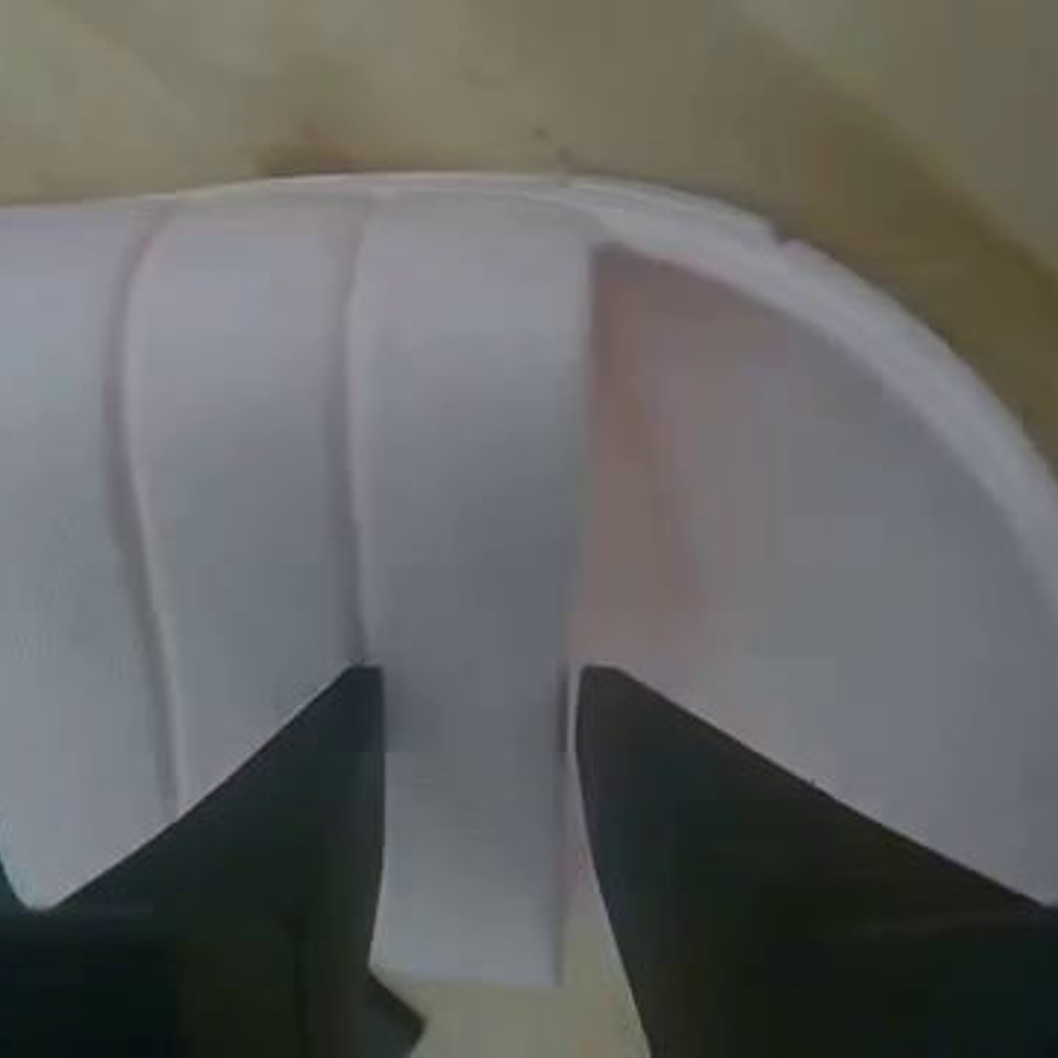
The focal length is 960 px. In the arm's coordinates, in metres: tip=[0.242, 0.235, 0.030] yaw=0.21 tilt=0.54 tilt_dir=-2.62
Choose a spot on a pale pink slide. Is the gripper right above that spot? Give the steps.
Pale pink slide: at (357, 559)
Going straight down, the gripper lands at: (523, 662)
Offset right in the picture ≈ -0.021 m
Offset up in the picture ≈ 0.010 m
Picture right, in the arm's axes = (cos(yaw), sin(yaw)) = (cos(0.21), sin(0.21)) = (0.978, 0.208)
Picture up, in the arm's axes = (-sin(yaw), cos(yaw)) = (-0.208, 0.978)
Move = offset right · picture right + offset up · picture up = -0.021 · (0.978, 0.208) + 0.010 · (-0.208, 0.978) = (-0.023, 0.005) m
Goal = tip + move = (0.242, 0.235) + (-0.023, 0.005) = (0.219, 0.240) m
Distance to move = √((-0.023)² + 0.005²) = 0.024 m
Lined up (within 0.02 m)? 0.024 ≥ 0.02, so no
